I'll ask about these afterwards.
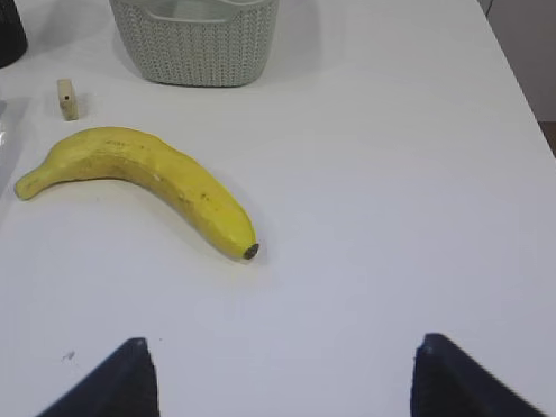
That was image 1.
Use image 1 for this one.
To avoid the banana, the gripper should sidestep right.
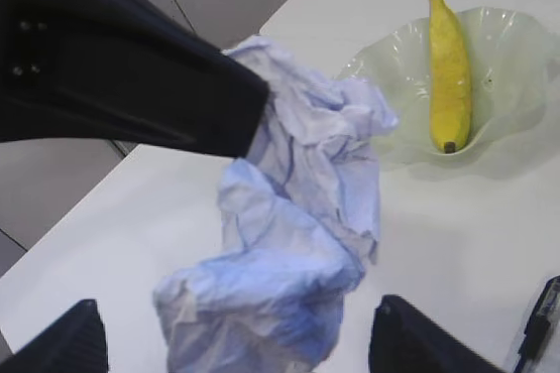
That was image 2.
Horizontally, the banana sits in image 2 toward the right.
